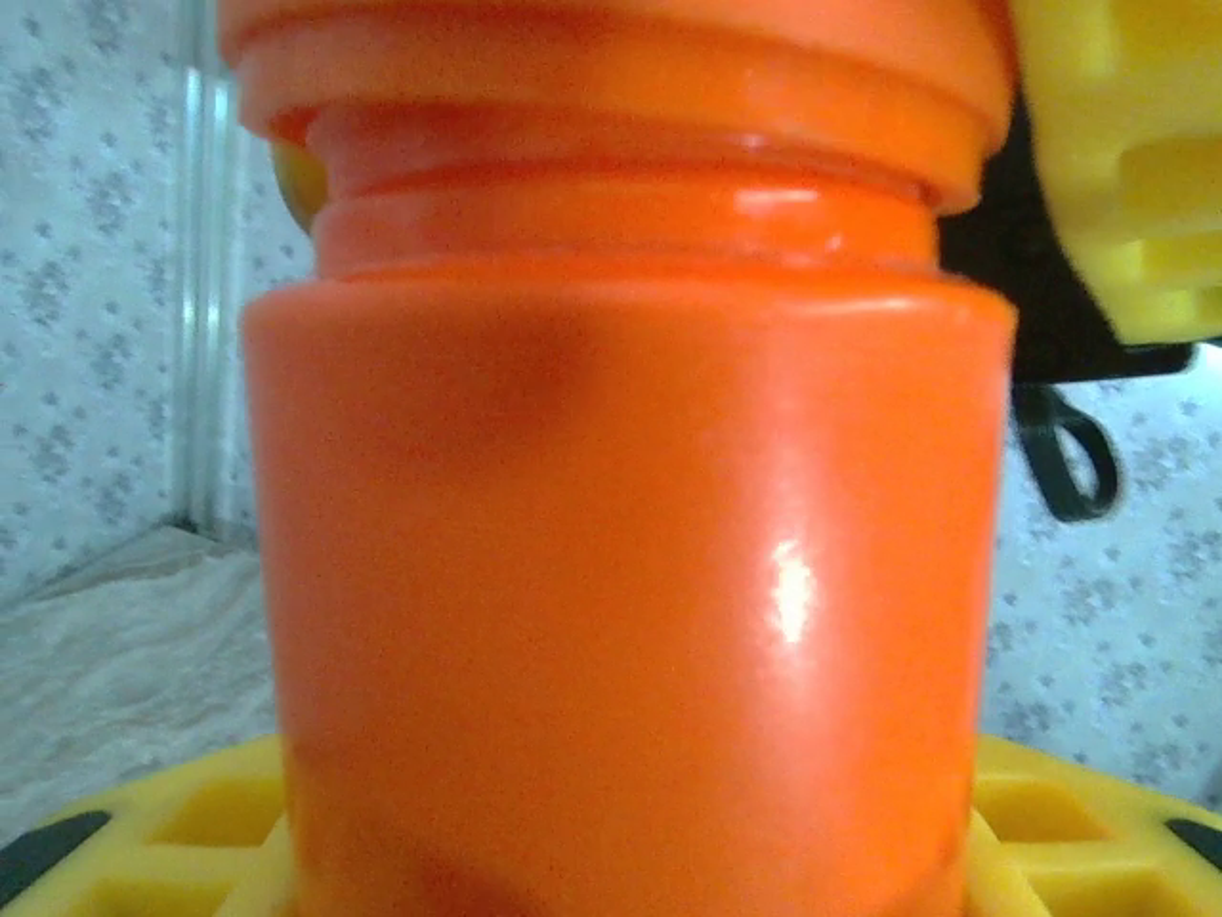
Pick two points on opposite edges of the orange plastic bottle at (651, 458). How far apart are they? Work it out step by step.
True size ≈ 5.1 cm
Edges: (256, 458), (997, 458)
Apparent size = 997 − 256 = 741 px
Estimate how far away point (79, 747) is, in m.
0.47
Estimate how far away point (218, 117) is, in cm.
62.8
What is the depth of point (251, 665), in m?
0.57
